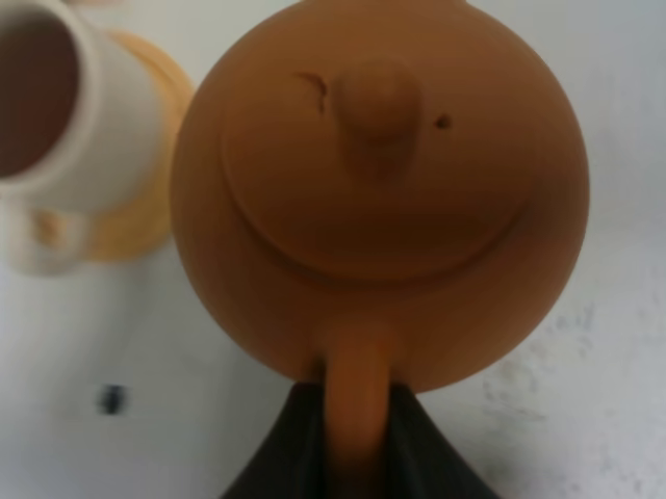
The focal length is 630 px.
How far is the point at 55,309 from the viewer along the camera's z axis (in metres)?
0.209

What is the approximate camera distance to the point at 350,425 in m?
0.090

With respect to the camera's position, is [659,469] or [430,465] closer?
[430,465]

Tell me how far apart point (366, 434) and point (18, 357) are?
0.539 feet

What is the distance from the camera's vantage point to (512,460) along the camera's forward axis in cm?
16.8

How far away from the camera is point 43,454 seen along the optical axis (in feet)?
0.676

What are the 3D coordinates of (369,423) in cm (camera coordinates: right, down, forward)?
(0.5, 2.5, 9.0)

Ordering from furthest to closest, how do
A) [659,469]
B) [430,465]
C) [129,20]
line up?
[129,20]
[659,469]
[430,465]

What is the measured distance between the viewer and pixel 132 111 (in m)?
0.171

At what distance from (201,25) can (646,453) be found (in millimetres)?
178

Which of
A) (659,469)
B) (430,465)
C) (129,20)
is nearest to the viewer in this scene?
(430,465)

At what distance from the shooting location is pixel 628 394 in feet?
0.534

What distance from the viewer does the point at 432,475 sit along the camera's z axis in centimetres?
7.3

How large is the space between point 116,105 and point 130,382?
0.286ft

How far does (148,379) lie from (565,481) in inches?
4.86

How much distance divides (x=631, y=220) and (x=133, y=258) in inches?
5.73

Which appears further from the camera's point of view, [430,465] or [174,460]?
[174,460]

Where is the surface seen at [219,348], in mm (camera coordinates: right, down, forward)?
(-34, 31, 193)

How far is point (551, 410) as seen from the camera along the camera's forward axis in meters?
0.167

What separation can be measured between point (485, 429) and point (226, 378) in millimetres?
76

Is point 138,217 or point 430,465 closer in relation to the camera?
point 430,465

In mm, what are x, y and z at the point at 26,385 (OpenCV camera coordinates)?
(-100, 46, 210)

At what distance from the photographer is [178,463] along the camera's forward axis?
7.62 inches
